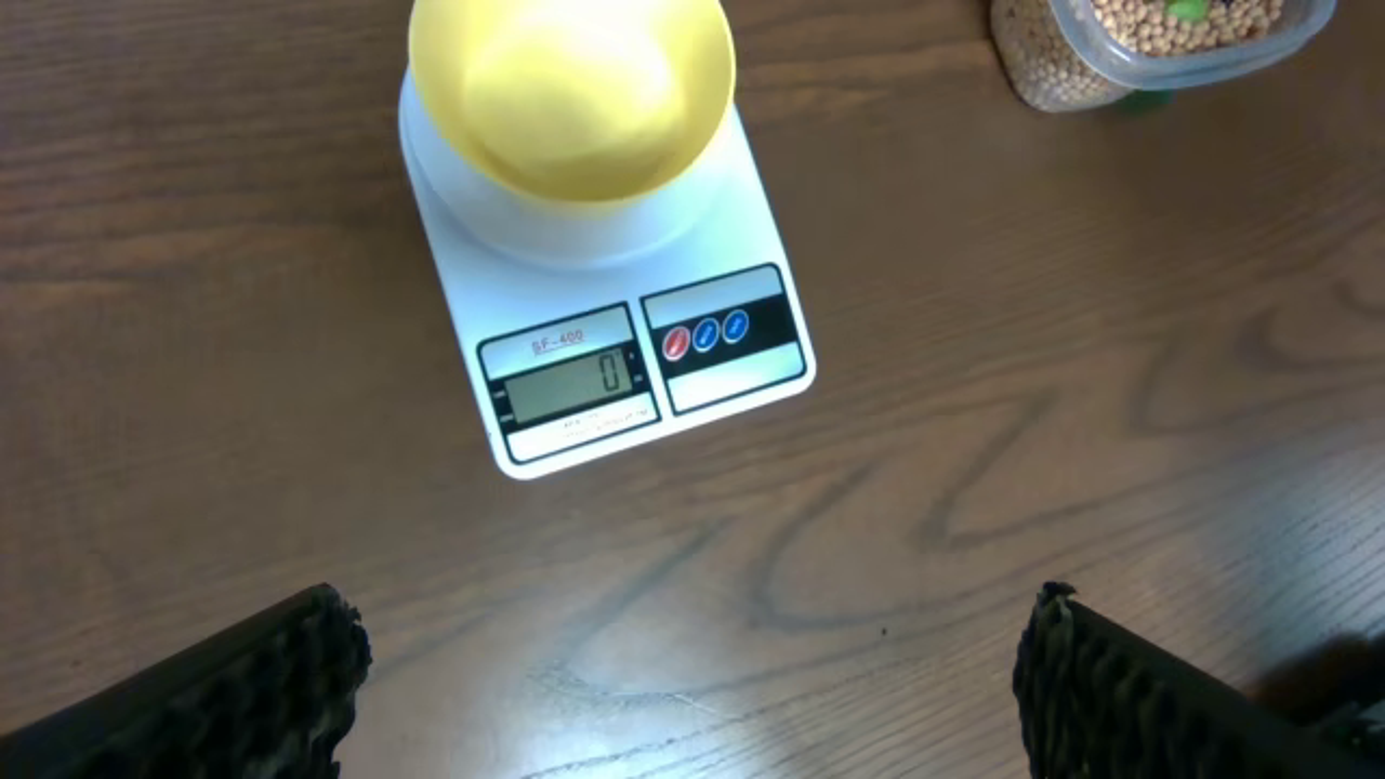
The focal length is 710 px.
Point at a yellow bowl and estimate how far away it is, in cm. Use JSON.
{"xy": [574, 87], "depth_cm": 29.9}
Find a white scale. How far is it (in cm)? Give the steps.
Location: (628, 347)
Edges: (444, 285), (763, 189)
Span in pixels = sqrt((763 - 444)^2 + (285 - 189)^2) = 333 px
Physical span ≈ 15.1 cm
Distance = focal length * physical span / span in pixels = 710 * 15.1 / 333 = 32.2 cm
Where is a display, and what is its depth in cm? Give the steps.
Location: (589, 379)
Edges: (512, 403), (626, 369)
Span in pixels = sqrt((626 - 512)^2 + (403 - 369)^2) = 119 px
Physical span ≈ 5.1 cm
Distance = focal length * physical span / span in pixels = 710 * 5.1 / 119 = 30.4 cm
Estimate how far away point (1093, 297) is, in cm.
38.8
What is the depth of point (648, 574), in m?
0.32
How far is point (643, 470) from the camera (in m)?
0.33
